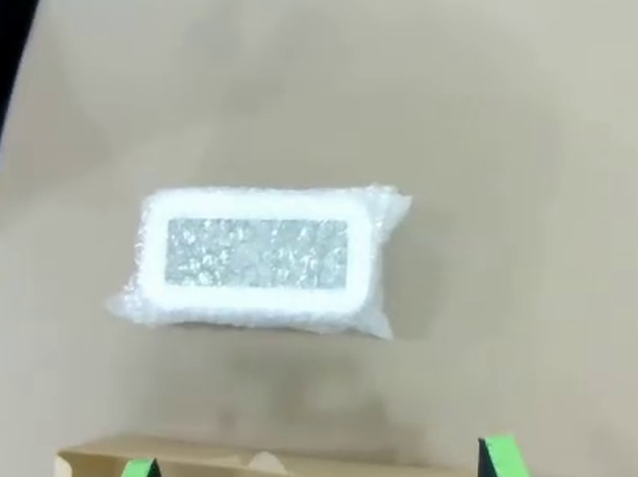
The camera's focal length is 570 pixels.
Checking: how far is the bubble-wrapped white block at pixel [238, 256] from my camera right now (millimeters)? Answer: 331 millimeters
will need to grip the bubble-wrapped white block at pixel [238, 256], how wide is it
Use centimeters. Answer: 8 centimeters
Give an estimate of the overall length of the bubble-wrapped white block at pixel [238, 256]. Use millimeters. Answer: 146 millimeters
